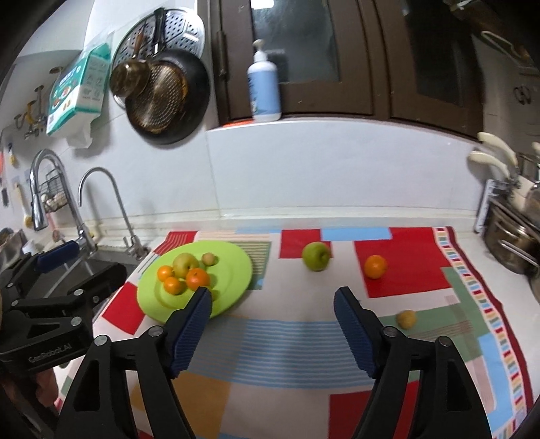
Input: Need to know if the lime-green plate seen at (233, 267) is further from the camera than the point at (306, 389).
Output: yes
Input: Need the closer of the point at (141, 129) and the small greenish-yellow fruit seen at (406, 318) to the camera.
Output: The small greenish-yellow fruit seen at (406, 318) is closest.
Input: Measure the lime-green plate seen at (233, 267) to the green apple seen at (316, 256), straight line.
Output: I'd say 15 centimeters.
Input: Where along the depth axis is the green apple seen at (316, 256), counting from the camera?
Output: Depth: 34 centimeters.
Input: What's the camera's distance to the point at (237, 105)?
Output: Close to 42 centimeters.
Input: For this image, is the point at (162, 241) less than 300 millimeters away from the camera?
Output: no
